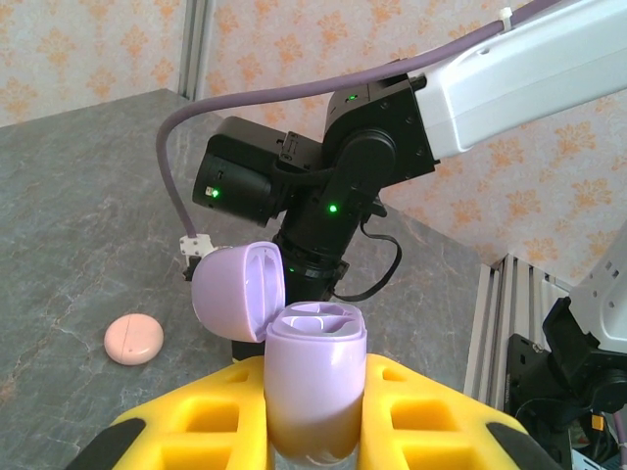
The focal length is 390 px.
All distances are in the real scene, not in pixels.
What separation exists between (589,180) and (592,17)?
49.1 centimetres

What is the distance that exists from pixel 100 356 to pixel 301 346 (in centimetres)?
34.1

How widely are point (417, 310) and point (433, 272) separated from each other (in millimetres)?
98

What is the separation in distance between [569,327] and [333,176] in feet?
0.98

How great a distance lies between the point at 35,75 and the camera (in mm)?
552

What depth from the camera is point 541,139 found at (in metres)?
0.60

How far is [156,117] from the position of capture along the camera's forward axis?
690 mm

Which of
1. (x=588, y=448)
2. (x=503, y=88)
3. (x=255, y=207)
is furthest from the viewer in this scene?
(x=588, y=448)

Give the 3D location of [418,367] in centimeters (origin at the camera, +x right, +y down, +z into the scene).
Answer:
(12.7, 15.2, 44.2)

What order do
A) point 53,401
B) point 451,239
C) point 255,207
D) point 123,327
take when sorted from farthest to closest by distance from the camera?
1. point 451,239
2. point 123,327
3. point 53,401
4. point 255,207

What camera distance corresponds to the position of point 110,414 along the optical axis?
0.31 meters

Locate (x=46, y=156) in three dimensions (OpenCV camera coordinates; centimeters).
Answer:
(-35.9, -10.9, 52.2)

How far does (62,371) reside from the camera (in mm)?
322

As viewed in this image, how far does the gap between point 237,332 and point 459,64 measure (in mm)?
215

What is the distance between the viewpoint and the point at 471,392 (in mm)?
444

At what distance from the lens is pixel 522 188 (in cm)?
64.3

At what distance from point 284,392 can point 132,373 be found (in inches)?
12.71

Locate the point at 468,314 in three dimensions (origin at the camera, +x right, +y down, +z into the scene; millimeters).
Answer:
(225, 111, 539)

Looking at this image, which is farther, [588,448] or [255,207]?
[588,448]

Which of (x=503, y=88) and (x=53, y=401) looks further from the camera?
(x=53, y=401)

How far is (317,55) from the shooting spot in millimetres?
693

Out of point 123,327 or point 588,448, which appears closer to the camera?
point 123,327

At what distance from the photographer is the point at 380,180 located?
24.4cm
